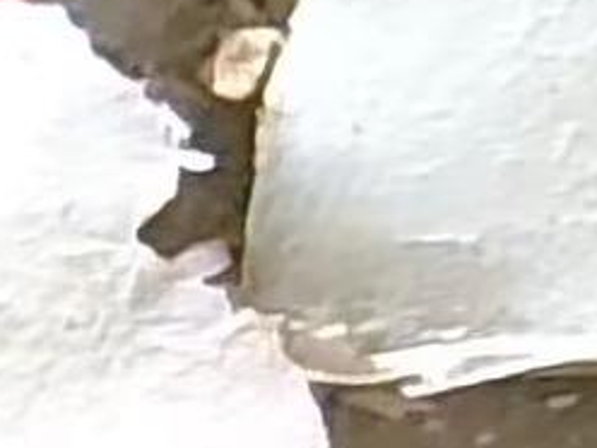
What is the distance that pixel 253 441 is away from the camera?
0.32 metres

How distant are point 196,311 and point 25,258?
0.105ft

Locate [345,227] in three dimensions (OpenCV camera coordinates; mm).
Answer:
(10, 1, 369)

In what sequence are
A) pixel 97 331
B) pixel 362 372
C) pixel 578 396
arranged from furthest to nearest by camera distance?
pixel 578 396
pixel 362 372
pixel 97 331

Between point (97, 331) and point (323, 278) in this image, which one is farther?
point (323, 278)

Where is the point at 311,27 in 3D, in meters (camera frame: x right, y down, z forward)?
(0.003, -0.042, 0.382)

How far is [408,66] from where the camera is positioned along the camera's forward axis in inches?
14.88

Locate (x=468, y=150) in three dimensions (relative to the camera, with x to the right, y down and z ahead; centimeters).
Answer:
(3.6, -1.5, 37.0)

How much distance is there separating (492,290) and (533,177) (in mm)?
28

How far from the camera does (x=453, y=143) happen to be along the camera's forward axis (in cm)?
37.1

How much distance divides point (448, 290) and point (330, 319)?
0.03 meters

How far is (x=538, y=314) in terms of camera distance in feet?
1.16

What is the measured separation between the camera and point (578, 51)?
377 mm

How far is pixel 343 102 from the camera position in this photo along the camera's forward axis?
0.38m

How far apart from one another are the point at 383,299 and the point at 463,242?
0.02 meters

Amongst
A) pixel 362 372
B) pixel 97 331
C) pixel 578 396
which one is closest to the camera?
pixel 97 331

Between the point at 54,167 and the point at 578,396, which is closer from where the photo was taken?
the point at 54,167

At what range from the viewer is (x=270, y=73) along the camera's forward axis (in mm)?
382

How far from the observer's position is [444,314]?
1.159ft

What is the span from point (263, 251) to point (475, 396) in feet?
0.20

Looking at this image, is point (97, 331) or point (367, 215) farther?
point (367, 215)

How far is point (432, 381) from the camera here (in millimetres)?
360

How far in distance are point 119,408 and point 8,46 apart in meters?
0.08
